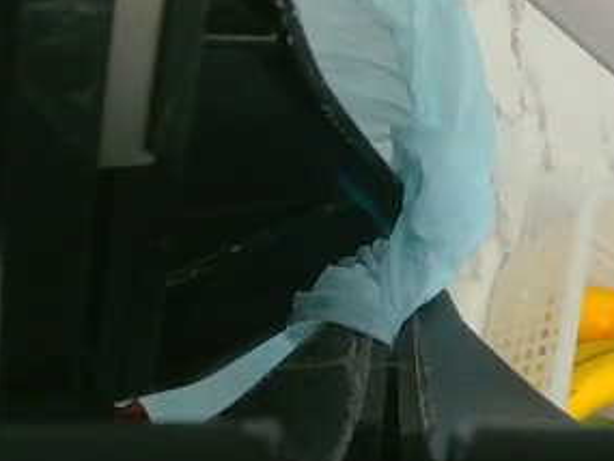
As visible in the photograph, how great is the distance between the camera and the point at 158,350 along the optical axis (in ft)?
0.479

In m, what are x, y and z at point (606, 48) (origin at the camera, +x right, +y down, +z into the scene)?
(0.268, -0.162, 0.718)

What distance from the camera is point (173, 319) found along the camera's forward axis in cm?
14.8

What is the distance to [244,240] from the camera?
15.1cm

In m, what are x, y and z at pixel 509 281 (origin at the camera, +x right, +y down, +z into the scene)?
(0.135, 0.033, 0.555)

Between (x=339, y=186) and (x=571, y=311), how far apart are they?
33.9cm

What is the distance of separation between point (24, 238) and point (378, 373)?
46 millimetres

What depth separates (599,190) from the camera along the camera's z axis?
497mm

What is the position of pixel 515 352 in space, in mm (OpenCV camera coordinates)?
(127, 73, 508)

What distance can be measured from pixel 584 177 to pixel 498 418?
0.621 m

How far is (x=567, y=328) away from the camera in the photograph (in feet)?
1.493

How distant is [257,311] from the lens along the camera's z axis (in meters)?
0.159

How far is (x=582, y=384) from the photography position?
19.47 inches

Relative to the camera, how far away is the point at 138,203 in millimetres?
117

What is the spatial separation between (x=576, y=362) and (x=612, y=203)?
101 mm

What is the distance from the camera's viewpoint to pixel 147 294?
13.0 cm

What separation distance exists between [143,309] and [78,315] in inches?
0.53

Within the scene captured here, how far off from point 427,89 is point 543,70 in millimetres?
542
